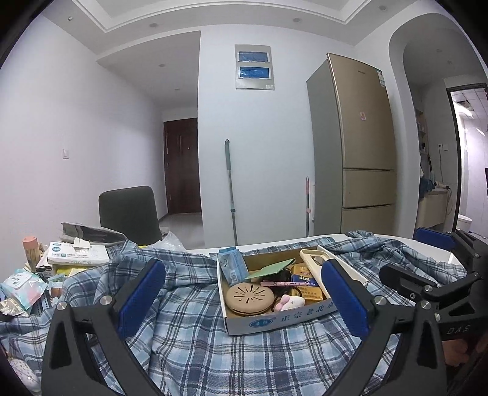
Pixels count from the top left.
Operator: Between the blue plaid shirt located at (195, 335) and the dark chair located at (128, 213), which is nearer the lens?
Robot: blue plaid shirt
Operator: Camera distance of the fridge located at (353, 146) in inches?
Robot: 38.3
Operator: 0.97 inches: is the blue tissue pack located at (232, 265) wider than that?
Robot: Yes
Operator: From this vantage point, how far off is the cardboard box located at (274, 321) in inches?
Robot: 8.5
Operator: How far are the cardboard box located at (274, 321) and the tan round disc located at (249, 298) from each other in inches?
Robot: 2.8
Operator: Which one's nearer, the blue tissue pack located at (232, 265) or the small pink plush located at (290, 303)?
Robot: small pink plush
